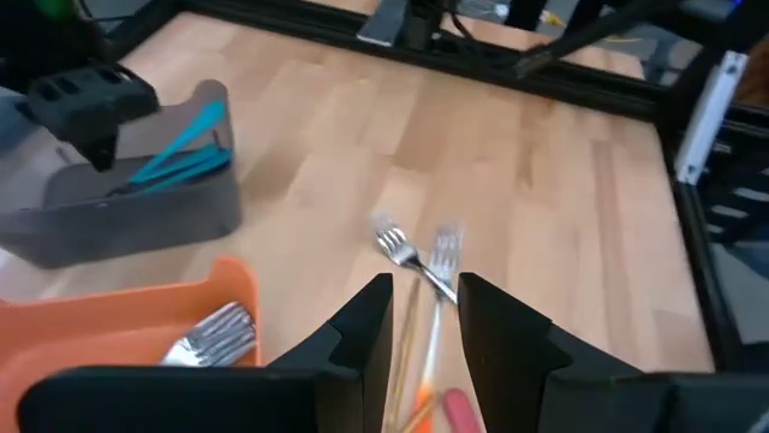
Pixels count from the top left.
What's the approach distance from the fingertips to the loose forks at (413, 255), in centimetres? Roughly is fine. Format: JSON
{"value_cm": 24}
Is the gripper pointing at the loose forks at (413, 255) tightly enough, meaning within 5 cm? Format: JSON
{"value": false}
